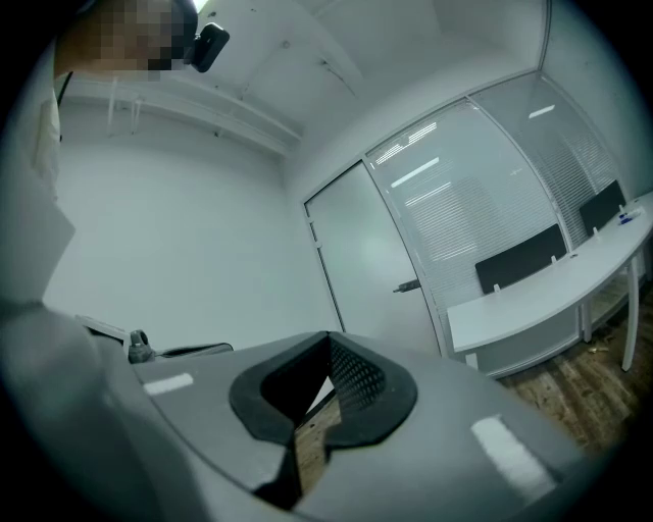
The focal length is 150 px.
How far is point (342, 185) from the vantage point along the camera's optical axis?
1.512m

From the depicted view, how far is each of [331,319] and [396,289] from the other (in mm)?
737

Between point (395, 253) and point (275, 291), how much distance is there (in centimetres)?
113.7

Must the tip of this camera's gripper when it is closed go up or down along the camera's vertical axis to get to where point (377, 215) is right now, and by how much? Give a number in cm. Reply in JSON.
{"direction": "up", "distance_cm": 41.2}

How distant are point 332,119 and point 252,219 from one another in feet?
5.244

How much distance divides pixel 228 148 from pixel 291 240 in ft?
4.834

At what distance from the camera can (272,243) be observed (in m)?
1.604

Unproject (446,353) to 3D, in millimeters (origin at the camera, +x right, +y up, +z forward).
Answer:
(921, -763, 916)

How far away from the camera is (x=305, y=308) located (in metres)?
1.606

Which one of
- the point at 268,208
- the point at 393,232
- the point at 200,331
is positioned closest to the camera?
the point at 200,331

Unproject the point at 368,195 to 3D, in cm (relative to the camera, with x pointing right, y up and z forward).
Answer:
(36.8, 56.4, 134.4)

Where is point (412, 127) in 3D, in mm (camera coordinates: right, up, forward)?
(763, 1172, 1058)

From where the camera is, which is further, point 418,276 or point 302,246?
point 302,246

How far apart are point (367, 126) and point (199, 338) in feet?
7.851

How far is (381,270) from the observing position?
1.278m

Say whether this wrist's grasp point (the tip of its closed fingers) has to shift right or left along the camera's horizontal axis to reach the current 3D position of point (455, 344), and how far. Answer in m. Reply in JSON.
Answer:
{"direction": "right", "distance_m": 0.618}

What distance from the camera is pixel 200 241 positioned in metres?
1.040

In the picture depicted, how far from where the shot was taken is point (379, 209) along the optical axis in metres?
1.290

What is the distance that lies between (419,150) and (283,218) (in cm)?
162.4

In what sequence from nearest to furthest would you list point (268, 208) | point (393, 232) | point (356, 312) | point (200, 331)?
1. point (200, 331)
2. point (393, 232)
3. point (356, 312)
4. point (268, 208)

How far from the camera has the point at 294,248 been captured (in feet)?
5.951

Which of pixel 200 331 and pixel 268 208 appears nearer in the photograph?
pixel 200 331

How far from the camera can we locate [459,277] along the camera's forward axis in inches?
36.20

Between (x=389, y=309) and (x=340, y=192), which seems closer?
(x=389, y=309)

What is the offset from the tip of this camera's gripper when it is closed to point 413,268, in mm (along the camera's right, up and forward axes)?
(673, -45, 1015)

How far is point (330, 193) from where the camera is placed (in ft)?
5.261

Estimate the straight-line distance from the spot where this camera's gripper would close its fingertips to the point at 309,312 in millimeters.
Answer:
1628
